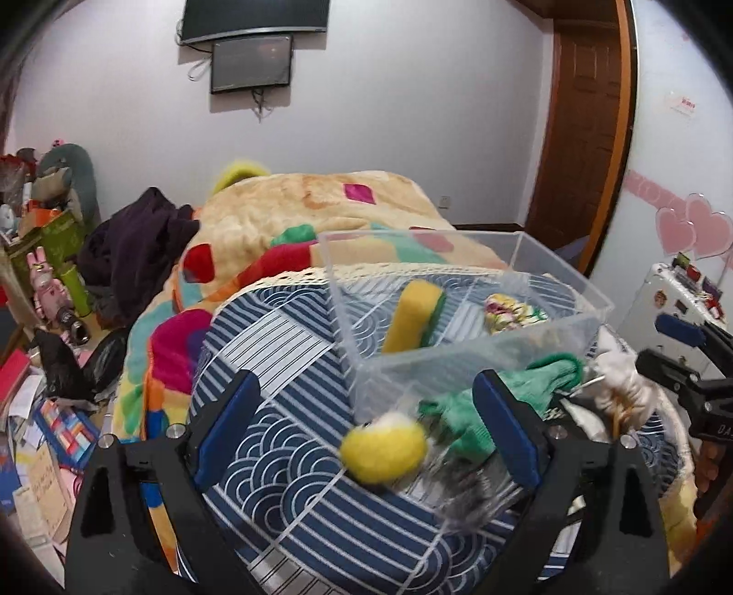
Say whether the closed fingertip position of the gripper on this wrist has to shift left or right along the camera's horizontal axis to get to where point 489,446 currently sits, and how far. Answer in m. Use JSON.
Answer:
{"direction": "right", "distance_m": 0.059}

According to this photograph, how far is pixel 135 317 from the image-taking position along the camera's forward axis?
496 millimetres

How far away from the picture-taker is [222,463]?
2.66 inches

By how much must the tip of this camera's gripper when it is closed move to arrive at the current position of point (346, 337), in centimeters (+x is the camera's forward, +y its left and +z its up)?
(1.8, 1.1, 1.3)

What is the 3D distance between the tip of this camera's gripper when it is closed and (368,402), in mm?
43

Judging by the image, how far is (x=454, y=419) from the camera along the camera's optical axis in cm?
14.2

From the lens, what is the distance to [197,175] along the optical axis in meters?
1.177

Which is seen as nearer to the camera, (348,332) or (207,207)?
(348,332)

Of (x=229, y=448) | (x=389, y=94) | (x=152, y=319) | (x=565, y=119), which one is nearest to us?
(x=229, y=448)

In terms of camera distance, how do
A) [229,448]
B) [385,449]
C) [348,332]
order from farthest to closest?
[348,332] > [385,449] > [229,448]

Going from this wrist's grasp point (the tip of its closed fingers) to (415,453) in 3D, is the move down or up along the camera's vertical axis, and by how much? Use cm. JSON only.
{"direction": "down", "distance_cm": 4.8}

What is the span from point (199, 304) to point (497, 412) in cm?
47.9

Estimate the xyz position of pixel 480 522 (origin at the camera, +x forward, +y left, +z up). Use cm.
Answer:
(11.3, -6.5, -13.1)

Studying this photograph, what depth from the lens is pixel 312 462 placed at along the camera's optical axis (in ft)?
0.502

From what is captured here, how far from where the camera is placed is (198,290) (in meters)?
0.498

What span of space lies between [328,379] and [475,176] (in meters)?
1.997

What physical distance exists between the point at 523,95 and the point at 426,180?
111.7 cm

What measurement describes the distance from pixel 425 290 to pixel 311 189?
0.613 m

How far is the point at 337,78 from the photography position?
3.710 ft

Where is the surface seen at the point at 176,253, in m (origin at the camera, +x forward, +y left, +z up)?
(0.536, 0.439, 0.098)

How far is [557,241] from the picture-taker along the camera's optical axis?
1.806 m

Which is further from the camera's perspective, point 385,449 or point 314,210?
point 314,210

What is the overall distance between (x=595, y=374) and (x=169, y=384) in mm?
503

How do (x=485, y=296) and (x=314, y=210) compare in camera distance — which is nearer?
(x=485, y=296)

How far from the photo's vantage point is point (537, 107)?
1555 mm

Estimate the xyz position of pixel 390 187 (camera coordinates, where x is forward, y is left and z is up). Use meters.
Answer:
(0.812, -0.070, 0.331)

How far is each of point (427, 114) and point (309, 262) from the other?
59.31 inches
